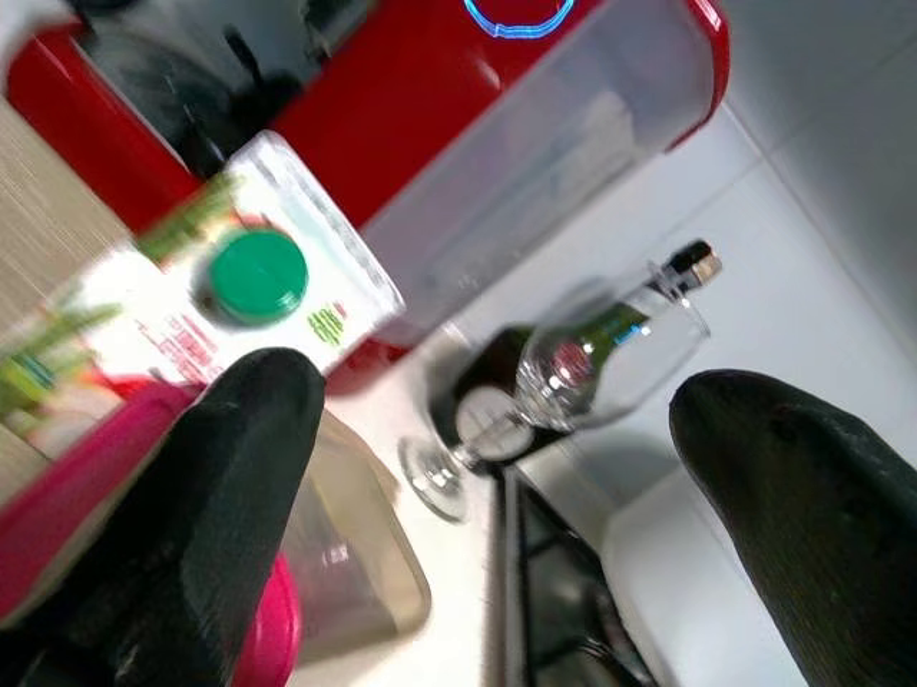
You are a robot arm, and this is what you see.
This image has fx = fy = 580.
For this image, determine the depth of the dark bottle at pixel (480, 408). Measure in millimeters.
422 mm

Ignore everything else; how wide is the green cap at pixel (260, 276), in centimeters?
2.7 cm

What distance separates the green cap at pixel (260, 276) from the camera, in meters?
0.167 m

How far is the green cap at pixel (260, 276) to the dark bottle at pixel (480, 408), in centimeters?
27.4 cm

